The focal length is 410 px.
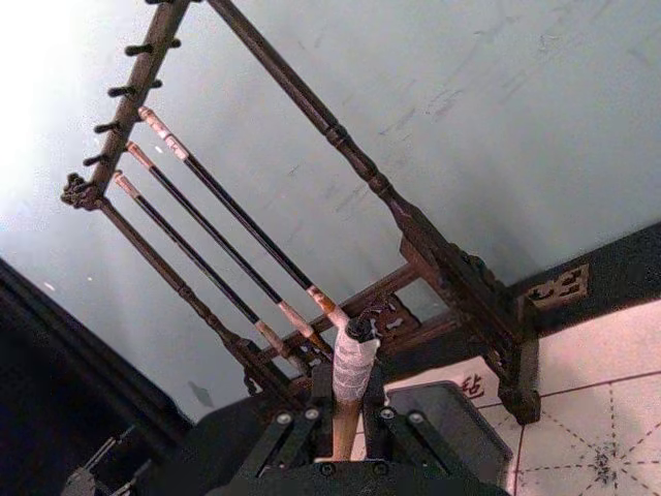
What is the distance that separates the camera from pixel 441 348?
374 millimetres

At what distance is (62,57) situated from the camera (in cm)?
48.4

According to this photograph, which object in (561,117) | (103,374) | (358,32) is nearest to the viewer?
(561,117)

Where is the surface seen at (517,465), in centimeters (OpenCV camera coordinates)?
(10.5, 12.0, 22.3)

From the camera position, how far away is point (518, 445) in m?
0.232

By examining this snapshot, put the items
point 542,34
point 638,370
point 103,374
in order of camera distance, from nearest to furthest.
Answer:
point 638,370, point 542,34, point 103,374

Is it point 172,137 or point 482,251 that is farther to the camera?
point 482,251

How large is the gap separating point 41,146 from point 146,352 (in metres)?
0.458

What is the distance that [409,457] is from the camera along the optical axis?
0.403 ft

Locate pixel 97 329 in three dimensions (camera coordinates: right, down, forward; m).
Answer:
(-0.517, 0.181, 0.906)

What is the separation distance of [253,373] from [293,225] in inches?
6.57

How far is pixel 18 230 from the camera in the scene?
2.648 ft

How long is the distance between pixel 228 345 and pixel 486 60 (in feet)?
1.129

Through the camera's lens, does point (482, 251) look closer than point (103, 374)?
Yes

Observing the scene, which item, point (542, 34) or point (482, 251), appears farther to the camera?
point (482, 251)

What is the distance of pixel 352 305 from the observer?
0.322 meters

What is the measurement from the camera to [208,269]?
364mm

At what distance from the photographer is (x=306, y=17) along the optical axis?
333 millimetres

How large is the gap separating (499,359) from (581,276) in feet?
0.370

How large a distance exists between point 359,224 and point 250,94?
0.557ft

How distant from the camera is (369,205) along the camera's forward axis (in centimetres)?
40.8

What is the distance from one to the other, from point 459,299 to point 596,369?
85mm

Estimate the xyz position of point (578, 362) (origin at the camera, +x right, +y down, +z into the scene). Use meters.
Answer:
(0.154, 0.070, 0.247)
